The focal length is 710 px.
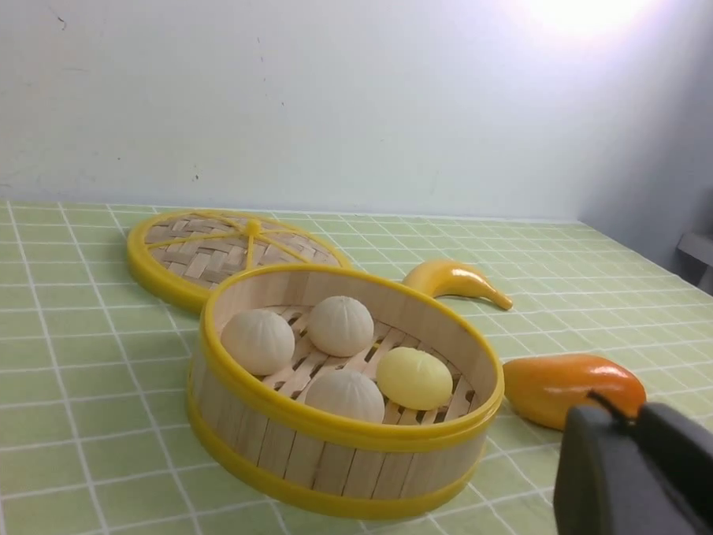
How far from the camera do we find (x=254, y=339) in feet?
1.550

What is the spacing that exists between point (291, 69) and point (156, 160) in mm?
176

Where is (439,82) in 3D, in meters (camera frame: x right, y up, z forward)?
(0.102, 0.229, 0.886)

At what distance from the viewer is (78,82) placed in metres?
0.673

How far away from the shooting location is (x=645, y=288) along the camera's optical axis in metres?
0.947

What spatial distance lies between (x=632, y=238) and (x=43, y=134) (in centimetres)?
96.8

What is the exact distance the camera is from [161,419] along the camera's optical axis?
1.510ft

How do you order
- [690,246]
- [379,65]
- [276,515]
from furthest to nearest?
[690,246], [379,65], [276,515]

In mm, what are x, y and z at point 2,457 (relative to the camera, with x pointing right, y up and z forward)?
(-198, -106, 396)

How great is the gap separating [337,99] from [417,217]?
21.9 cm

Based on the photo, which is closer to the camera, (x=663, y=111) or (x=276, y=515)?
(x=276, y=515)

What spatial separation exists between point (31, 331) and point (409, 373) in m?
0.271

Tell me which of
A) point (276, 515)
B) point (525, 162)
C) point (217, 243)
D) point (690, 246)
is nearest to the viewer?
point (276, 515)

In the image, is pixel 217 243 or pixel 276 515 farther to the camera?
pixel 217 243

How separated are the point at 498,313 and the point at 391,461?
0.362 meters

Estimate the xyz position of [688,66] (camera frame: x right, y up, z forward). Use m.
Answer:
(0.504, 0.306, 1.102)

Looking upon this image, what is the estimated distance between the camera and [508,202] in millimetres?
1055

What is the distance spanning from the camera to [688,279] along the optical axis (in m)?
1.320

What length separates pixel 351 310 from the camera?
1.736 feet

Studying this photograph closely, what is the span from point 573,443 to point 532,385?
0.460 meters

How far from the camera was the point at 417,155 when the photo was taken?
3.038ft

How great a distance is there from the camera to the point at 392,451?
410mm

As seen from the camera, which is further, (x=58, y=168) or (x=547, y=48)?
(x=547, y=48)
